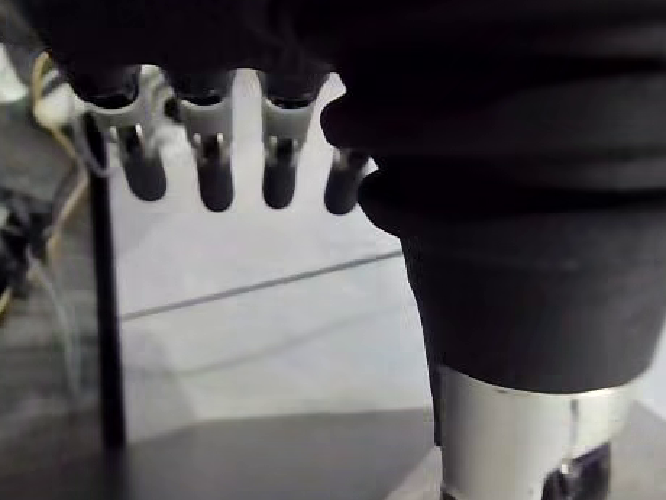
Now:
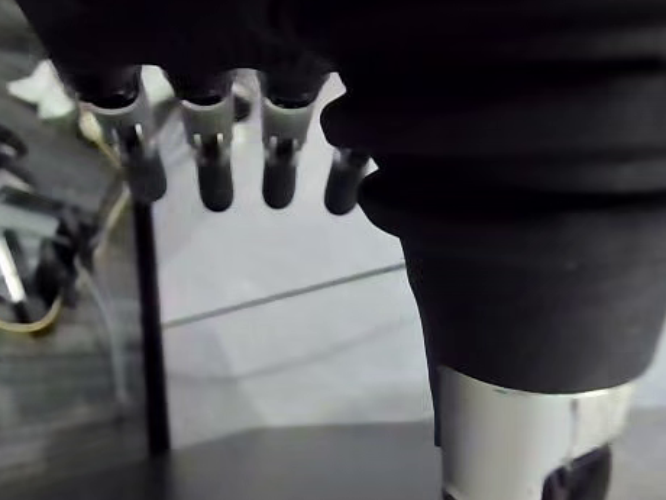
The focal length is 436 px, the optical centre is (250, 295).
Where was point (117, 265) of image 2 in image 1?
[72, 257]
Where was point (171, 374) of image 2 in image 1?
[128, 367]
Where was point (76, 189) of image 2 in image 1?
[28, 177]
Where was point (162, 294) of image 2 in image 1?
[120, 287]
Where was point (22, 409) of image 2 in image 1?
out of view
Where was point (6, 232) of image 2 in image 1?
out of view
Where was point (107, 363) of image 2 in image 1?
[60, 355]
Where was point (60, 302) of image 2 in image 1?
[9, 293]
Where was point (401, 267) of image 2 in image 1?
[352, 261]
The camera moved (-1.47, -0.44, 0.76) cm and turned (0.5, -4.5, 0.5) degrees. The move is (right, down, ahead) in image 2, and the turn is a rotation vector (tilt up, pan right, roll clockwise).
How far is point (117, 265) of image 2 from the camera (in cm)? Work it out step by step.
In image 1: (72, 257)
Lens distortion: small
Corrected for the turn = (72, 257) rotated by (-0.5, 4.5, -0.5) degrees = (111, 263)
Parallax in x = 111 - 117 = -6 px, too small to triangulate
Depth ≈ 85.1 cm
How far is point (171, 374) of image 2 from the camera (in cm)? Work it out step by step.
In image 1: (128, 367)
Lens distortion: small
Corrected for the turn = (128, 367) rotated by (-0.5, 4.5, -0.5) degrees = (165, 370)
Parallax in x = 165 - 171 = -6 px, too small to triangulate
Depth ≈ 83.1 cm
